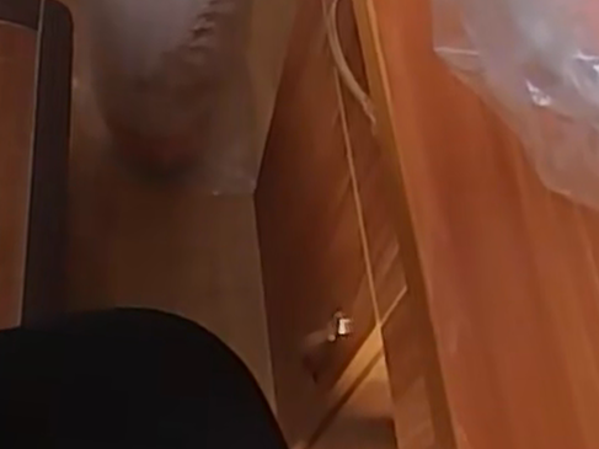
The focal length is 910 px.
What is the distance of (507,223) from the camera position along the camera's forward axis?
0.357 m

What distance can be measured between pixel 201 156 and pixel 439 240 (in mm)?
770

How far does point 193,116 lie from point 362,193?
19.41 inches

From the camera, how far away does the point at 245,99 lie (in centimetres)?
96.5

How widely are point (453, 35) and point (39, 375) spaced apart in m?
0.284

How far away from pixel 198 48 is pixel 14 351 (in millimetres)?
475

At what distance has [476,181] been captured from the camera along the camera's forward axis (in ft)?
1.199

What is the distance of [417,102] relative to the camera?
0.385m

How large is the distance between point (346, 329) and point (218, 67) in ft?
1.310

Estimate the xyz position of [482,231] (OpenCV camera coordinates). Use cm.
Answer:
(6.8, 0.2, 35.8)

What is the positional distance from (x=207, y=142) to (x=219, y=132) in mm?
29

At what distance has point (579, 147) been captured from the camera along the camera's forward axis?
372 millimetres

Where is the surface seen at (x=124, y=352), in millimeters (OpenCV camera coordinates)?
(-94, 68, 491)

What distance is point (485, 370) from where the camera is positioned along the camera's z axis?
13.48 inches

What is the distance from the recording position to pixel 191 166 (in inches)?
44.97

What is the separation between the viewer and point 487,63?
366 millimetres

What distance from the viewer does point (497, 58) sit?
364mm

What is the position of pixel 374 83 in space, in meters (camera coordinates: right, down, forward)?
(0.039, -0.075, 0.480)
